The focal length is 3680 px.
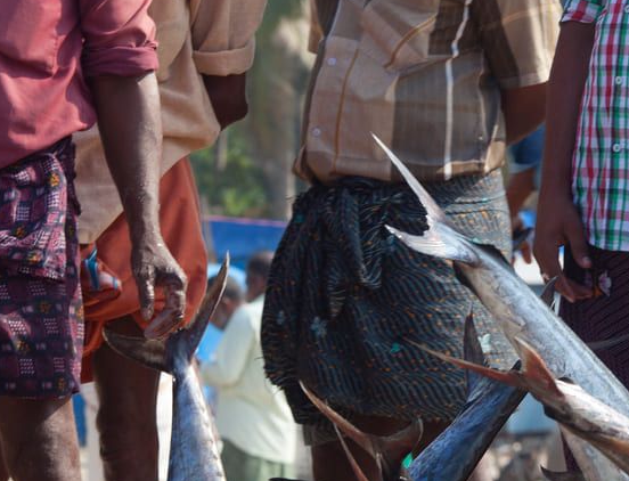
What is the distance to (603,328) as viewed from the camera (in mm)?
8361

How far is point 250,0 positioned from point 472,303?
1.21 meters

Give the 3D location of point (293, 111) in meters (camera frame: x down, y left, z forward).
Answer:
(-2.01, 0.33, 57.28)

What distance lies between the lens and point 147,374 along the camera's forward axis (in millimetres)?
9368

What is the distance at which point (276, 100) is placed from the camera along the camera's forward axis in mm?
55690

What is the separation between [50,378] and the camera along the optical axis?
26.5 feet

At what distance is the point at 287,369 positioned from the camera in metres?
9.64

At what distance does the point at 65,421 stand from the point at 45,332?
0.35 m

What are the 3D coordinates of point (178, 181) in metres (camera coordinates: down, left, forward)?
(-0.15, 0.36, 9.68)

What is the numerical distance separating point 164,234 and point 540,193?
135 cm

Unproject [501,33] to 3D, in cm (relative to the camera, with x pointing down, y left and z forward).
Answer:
(-54, -49, 955)

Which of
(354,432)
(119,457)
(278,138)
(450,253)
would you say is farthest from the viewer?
(278,138)

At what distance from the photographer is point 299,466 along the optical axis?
22.3 m

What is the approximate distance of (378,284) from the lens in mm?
9200

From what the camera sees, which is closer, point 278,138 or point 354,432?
point 354,432

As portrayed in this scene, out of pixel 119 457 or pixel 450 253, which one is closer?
pixel 450 253

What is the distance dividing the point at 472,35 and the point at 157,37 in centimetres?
82

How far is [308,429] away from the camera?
31.7 ft

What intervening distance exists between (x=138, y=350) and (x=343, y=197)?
1183mm

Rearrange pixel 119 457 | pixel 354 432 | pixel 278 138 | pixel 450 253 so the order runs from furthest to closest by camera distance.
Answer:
pixel 278 138, pixel 119 457, pixel 450 253, pixel 354 432

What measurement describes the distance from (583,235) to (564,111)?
388 millimetres

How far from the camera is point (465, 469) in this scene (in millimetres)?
7414

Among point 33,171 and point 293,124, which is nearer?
point 33,171
